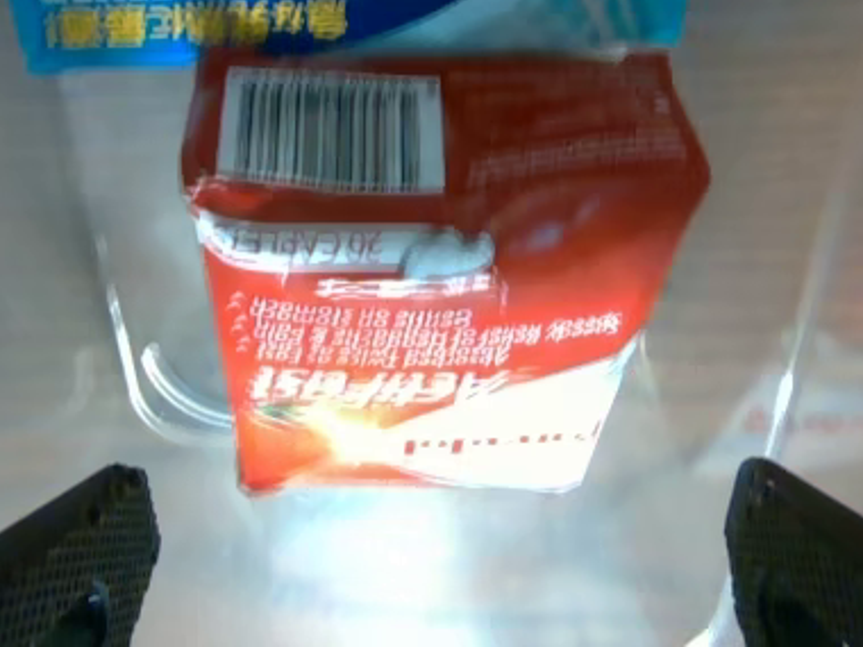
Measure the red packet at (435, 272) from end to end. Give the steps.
Real size ≈ 7.0 cm
Endpoints: (210, 273), (667, 271)
Size in the image = √((667 - 210)² + (273 - 271)²) = 457 px
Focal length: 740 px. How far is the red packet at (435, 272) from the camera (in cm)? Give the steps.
Depth = focal length · real size / size in the image = 740 · 7.0 / 457 = 11.3 cm
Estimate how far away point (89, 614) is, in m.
0.082
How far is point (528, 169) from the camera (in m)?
0.109
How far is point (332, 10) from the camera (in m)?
0.108
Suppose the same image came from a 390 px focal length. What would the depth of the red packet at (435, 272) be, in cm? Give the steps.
Depth = focal length · real size / size in the image = 390 · 7.0 / 457 = 6.0 cm
